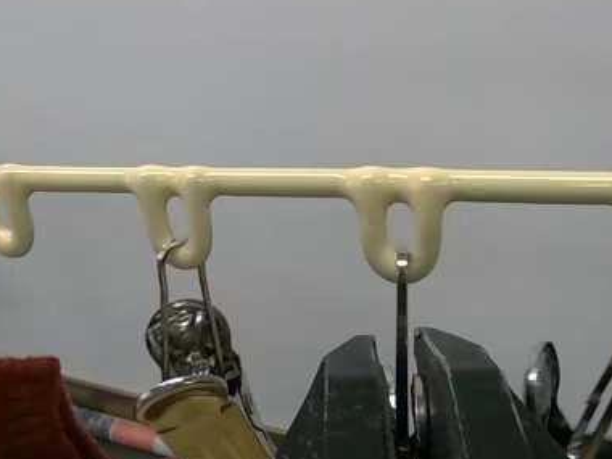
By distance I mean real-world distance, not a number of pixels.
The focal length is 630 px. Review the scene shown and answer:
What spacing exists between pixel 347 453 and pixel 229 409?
0.054m

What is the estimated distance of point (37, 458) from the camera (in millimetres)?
161

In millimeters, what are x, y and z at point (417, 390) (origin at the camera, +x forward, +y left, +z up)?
(92, -17, -24)

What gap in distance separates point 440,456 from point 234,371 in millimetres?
53

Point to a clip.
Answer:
[405,435]

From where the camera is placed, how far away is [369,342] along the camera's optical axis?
90mm

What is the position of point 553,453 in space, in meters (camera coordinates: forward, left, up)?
(0.067, -0.028, -0.025)

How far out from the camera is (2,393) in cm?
15.7

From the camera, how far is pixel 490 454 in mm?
65

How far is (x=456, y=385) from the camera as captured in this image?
76mm

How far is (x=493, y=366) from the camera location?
0.080 metres

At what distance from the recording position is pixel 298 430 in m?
0.075

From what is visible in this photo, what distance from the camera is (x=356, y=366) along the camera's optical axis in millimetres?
82

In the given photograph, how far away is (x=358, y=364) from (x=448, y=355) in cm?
1.3
